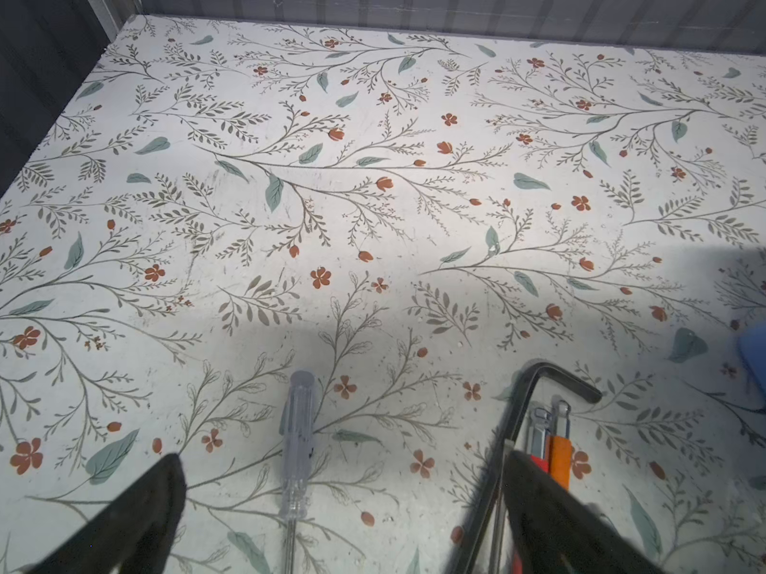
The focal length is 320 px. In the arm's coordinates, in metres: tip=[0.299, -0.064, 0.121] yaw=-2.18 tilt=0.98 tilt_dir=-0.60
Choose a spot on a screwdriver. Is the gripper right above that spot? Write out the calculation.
Screwdriver: at (298, 409)
Spot straight below the gripper: (340, 478)
Offset right in the image ≈ -0.025 m
Offset up in the image ≈ 0.034 m
Image right, in the arm's axes = (cos(yaw), sin(yaw)) = (cos(-2.18), sin(-2.18)) = (-0.572, -0.820)
Image up, in the arm's axes = (-sin(yaw), cos(yaw)) = (0.820, -0.572)
Move = offset right × image right + offset up × image up = -0.025 × (-0.572, -0.820) + 0.034 × (0.820, -0.572) = (0.042, 0.001) m
New position = tip + move = (0.299, -0.064) + (0.042, 0.001) = (0.341, -0.063) m
Distance to move = √(0.042² + 0.001²) = 0.042 m
Lined up (within 0.02 m)? 0.042 ≥ 0.02, so no
